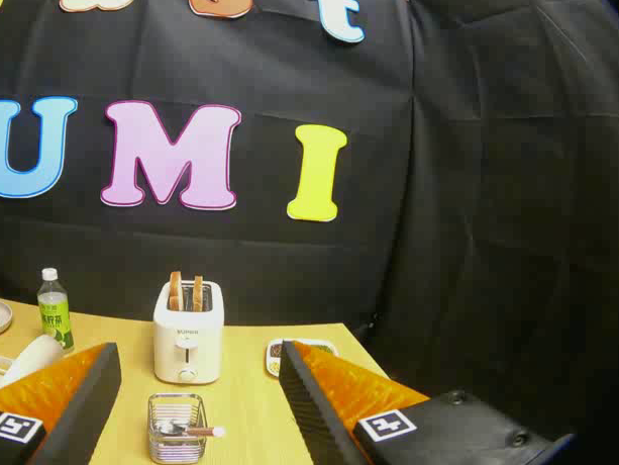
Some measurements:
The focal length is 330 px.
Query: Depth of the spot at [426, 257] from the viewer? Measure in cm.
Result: approx. 105 centimeters
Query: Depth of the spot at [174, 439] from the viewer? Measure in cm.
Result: approx. 30 centimeters
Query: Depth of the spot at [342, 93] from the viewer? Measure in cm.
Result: approx. 92 centimeters
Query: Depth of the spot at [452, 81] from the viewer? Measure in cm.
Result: approx. 94 centimeters
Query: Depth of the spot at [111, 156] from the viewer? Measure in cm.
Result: approx. 69 centimeters
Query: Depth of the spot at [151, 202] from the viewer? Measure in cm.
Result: approx. 75 centimeters
